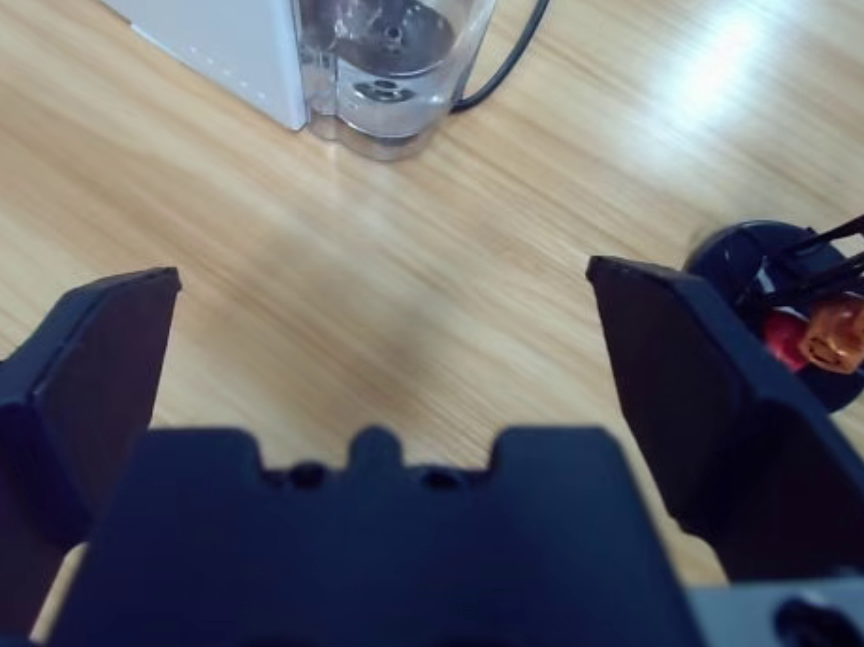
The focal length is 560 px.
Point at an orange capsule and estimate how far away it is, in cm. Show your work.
Pixel: (832, 345)
Edges: (828, 302), (839, 373)
Apparent span = sqrt((839 - 828)^2 + (373 - 302)^2) = 72 px
Real span ≈ 3.2 cm
Depth = focal length * real span / apparent span = 560 * 3.2 / 72 = 24.9 cm
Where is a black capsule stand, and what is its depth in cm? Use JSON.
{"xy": [765, 266], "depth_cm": 30.9}
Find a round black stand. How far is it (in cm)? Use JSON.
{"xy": [727, 260], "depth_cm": 31.0}
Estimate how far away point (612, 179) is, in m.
0.33
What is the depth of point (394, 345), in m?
0.30
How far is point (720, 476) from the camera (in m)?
0.08
